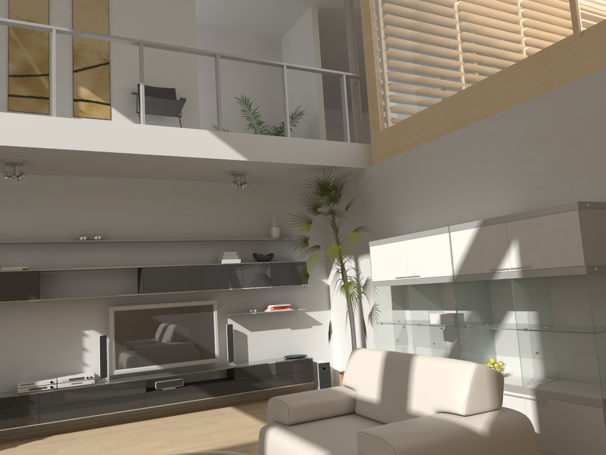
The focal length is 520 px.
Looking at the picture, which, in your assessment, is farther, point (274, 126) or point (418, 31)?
point (274, 126)

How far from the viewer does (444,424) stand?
2.65 meters

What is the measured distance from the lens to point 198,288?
6.00m

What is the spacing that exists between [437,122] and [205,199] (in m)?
2.91

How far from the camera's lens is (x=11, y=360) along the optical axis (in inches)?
210

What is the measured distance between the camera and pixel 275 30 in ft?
27.3

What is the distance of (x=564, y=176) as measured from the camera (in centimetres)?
396

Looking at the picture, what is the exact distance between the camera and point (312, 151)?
600 cm

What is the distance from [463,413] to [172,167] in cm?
405

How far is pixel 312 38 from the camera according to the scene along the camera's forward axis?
7628mm

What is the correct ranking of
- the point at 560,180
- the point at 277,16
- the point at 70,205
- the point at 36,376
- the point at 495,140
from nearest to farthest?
the point at 560,180
the point at 495,140
the point at 36,376
the point at 70,205
the point at 277,16

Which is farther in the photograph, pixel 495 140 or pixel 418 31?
pixel 418 31

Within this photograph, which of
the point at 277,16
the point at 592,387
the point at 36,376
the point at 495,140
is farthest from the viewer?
the point at 277,16

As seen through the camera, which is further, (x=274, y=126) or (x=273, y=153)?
(x=274, y=126)

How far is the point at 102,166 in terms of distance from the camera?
18.0ft

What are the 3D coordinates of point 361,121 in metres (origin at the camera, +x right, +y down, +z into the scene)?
(0.74, -1.34, 6.61)

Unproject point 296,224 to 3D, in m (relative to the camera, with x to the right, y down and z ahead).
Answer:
(-0.08, -0.04, 7.02)

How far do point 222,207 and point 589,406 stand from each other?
4.52 meters

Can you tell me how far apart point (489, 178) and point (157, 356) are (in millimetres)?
3993

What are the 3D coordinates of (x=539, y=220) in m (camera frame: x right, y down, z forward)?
(1.66, -0.05, 3.69)

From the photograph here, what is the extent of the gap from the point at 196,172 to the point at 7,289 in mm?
2254

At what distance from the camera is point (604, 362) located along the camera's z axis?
10.9ft

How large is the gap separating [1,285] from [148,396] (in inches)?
73.1
